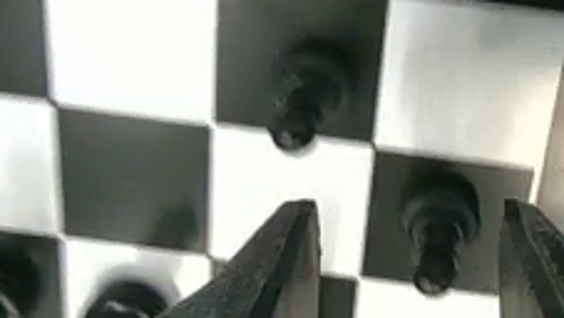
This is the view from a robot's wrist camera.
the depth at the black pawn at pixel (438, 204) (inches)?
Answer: Somewhere near 7.3 in.
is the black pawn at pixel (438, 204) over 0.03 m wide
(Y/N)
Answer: N
